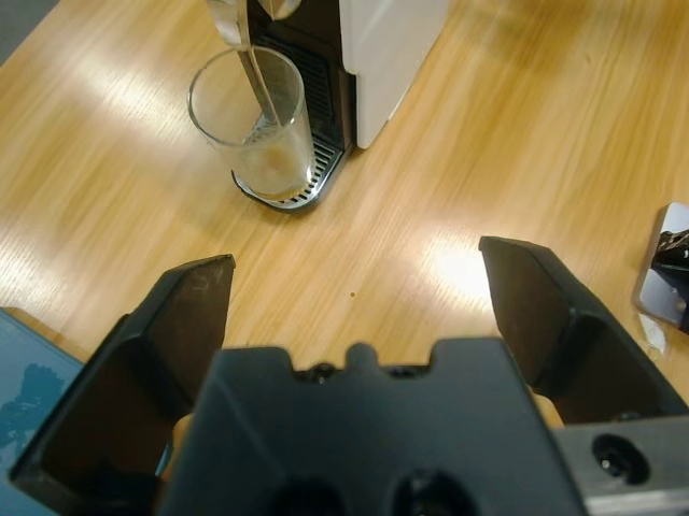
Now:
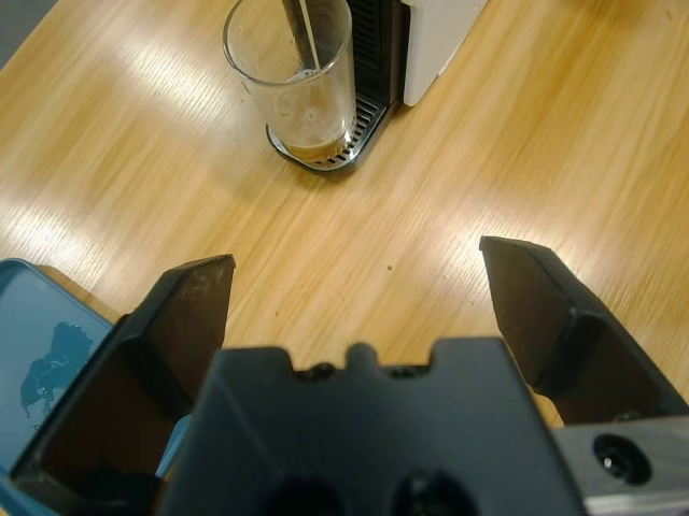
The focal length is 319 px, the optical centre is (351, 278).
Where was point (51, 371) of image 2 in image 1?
[22, 413]
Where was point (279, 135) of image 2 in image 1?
[244, 179]
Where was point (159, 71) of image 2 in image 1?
[126, 115]
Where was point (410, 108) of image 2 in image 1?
[364, 150]
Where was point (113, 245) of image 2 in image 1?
[83, 284]
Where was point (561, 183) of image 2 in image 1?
[498, 212]
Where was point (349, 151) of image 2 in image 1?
[310, 190]
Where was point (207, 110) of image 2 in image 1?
[173, 153]
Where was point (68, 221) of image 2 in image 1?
[36, 262]
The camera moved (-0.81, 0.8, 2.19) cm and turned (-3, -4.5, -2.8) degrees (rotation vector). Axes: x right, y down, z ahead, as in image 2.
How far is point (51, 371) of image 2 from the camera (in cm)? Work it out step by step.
Same point in image 1: (22, 413)
Lens distortion: too large to triangulate
Estimated depth ≈ 26.3 cm
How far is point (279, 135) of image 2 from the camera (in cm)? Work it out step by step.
Same point in image 1: (244, 179)
Lens distortion: small
Corrected for the turn = (244, 179) rotated by (3, 4.5, 2.8) degrees = (275, 158)
Parallax in y = 158 - 135 = 23 px
Pixels from centre = 158 - 278 = -120 px
Depth = (focal length · move down - pixels from centre · move ahead) / parallax = (319 · 0.8 - (-120) · 2.19) / 23 = (255.2 - (-262.8)) / 23 = 518 / 23 = 22.5 cm
